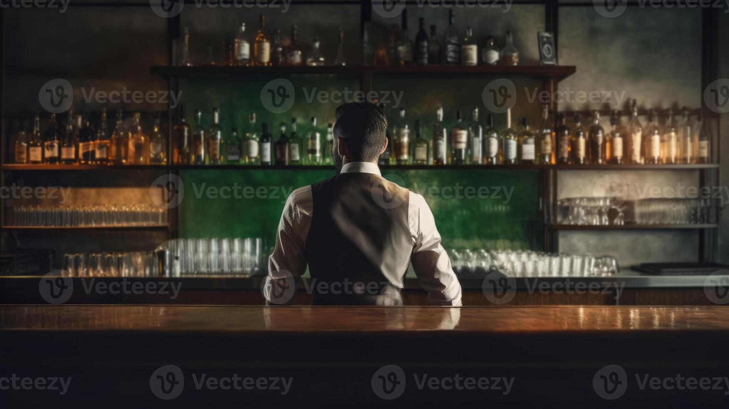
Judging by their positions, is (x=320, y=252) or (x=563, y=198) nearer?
(x=320, y=252)

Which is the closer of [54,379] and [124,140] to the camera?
[54,379]

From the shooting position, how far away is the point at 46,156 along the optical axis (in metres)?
2.90

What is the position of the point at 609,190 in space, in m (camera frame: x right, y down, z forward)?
(1.58, -0.09, 3.17)

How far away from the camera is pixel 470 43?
2.97 meters

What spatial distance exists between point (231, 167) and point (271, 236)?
0.59 metres

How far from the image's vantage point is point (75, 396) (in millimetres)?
879

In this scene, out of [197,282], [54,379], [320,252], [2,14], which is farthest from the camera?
[2,14]

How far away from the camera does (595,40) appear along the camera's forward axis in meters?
3.19

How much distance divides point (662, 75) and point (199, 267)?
10.2 ft

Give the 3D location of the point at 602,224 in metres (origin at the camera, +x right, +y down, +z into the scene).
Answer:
(1.41, 0.12, 2.92)

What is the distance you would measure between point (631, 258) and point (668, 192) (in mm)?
484

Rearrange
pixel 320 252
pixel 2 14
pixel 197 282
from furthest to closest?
pixel 2 14 > pixel 197 282 > pixel 320 252

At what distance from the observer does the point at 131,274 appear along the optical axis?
8.81 ft

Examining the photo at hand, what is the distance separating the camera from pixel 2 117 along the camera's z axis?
2.98m

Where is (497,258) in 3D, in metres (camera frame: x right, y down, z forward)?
(0.73, 0.29, 2.68)

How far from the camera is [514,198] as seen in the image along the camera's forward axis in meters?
3.18

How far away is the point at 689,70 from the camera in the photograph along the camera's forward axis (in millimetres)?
3195

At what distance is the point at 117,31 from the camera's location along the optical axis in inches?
124

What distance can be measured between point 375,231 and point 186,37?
2.24m

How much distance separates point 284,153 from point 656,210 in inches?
88.2

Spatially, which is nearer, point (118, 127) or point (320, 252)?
point (320, 252)

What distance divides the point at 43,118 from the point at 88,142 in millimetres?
477
